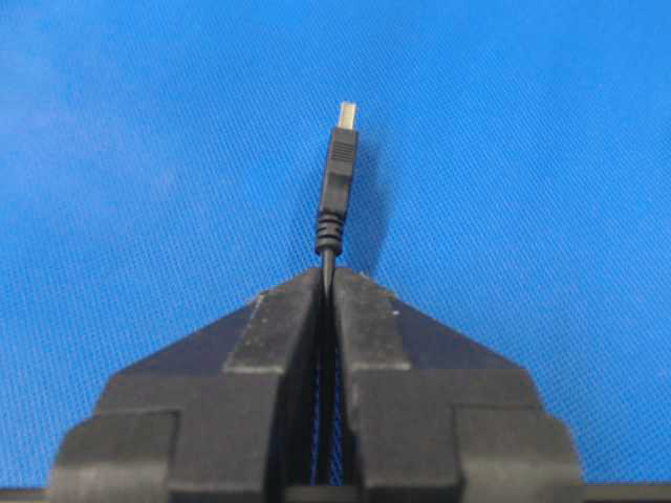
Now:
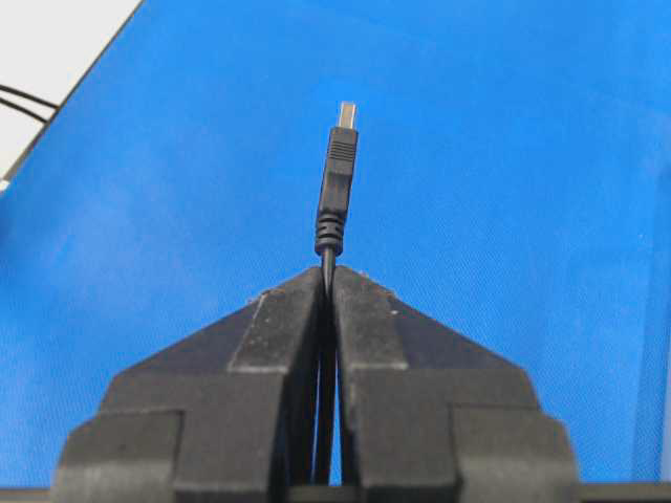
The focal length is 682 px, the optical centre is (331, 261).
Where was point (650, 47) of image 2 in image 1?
out of view
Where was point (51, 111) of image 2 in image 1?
out of view
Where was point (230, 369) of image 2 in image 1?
on the gripper
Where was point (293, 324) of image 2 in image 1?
on the gripper
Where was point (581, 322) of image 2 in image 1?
out of view
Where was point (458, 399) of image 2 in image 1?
on the gripper
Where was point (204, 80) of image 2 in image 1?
out of view
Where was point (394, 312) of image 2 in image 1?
on the gripper
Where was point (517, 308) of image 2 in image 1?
[587, 177]
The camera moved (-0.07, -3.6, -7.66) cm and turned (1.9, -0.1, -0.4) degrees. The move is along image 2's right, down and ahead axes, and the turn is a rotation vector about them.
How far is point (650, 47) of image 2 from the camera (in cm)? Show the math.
In image 1: out of view, so can't triangulate
Estimated depth ~ 35.6 cm
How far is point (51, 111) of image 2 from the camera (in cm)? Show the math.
In image 1: out of view, so can't triangulate
Estimated depth ~ 33.1 cm
